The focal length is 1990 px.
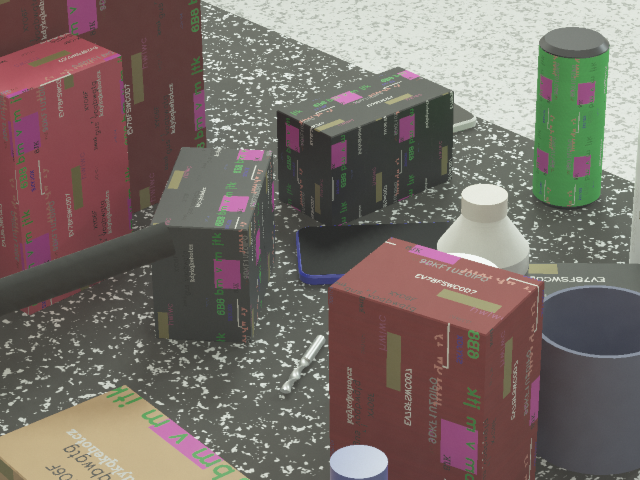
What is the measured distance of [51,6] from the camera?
1414 millimetres

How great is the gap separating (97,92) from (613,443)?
0.437 m

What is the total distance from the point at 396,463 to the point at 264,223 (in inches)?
12.33

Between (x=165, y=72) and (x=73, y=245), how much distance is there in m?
0.174

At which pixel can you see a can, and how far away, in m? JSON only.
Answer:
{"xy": [570, 117], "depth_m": 1.498}

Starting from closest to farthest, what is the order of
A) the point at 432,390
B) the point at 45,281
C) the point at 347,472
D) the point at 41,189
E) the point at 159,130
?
the point at 347,472, the point at 432,390, the point at 45,281, the point at 41,189, the point at 159,130

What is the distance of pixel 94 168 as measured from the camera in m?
1.406

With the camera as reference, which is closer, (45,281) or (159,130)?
(45,281)

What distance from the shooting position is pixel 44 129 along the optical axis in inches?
53.54

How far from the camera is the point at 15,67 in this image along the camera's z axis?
1.371 metres

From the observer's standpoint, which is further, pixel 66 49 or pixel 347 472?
pixel 66 49

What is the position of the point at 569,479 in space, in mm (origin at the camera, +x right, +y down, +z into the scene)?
(154, 148, 1229)

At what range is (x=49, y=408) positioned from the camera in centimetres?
130.5

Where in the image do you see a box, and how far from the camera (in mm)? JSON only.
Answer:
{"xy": [365, 146], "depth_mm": 1507}

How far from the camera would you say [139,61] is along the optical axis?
1492 mm

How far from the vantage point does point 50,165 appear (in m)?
1.375

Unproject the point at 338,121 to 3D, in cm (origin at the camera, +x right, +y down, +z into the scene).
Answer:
(1.4, -9.0, 150.3)

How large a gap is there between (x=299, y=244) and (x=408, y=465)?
0.370m

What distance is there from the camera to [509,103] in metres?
3.590
